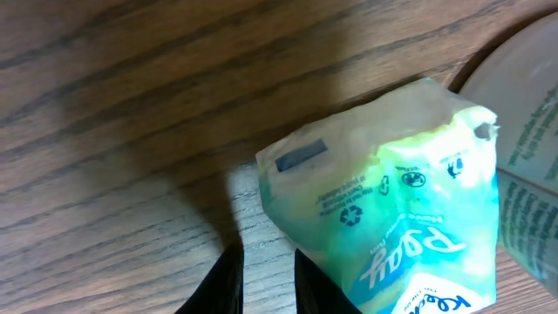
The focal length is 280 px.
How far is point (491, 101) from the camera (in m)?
0.07
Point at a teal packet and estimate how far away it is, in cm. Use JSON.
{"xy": [378, 187], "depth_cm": 6.4}
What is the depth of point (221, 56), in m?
0.07
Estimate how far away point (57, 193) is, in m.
0.07
